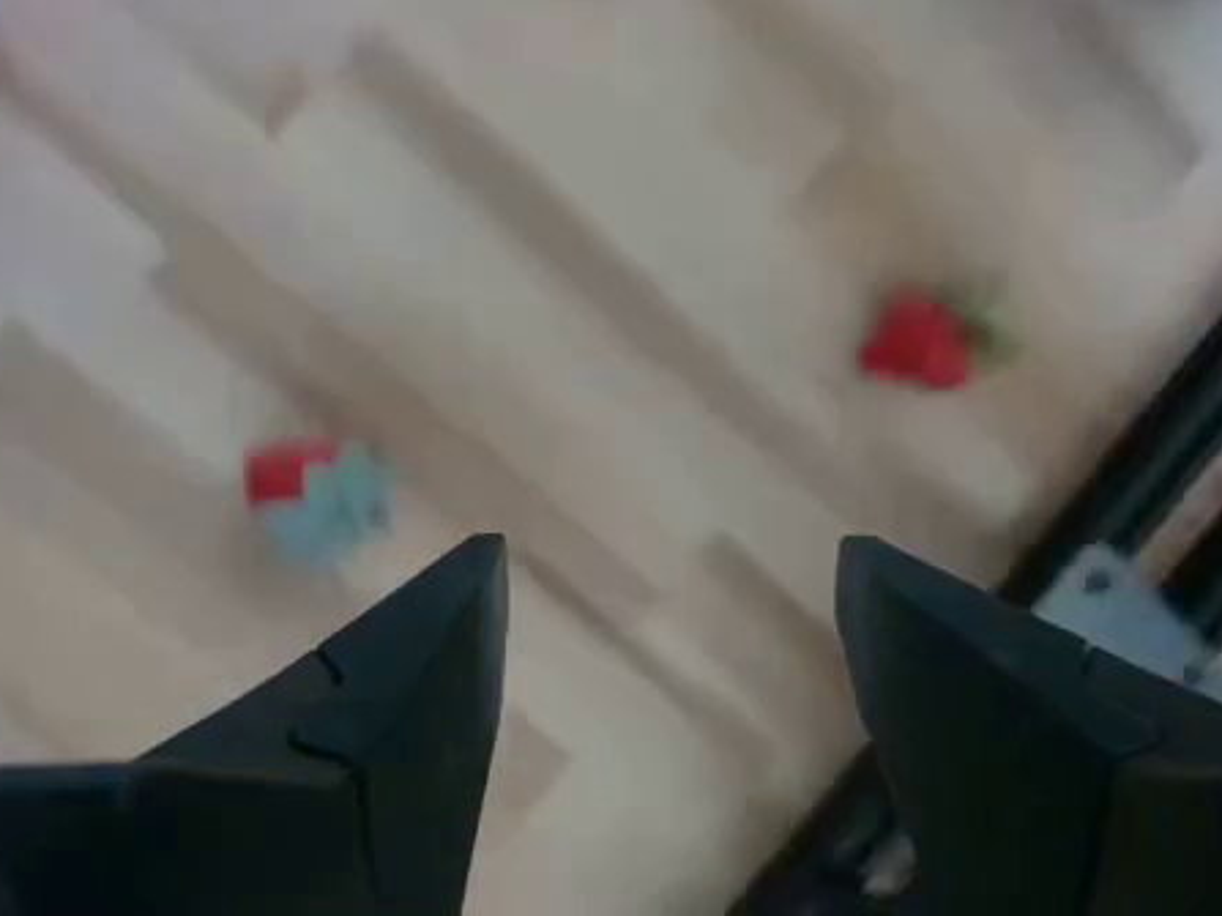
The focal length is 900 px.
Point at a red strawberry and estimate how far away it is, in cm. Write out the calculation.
Position in the image: (922, 340)
Edges: (873, 332), (972, 351)
Span in pixels = √((972 - 873)² + (351 - 332)²) = 101 px
Real span ≈ 3.2 cm
Distance = focal length · real span / span in pixels = 900 · 3.2 / 101 = 28.5 cm
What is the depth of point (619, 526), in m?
0.29
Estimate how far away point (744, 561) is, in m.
0.30
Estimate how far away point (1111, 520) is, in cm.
30.3
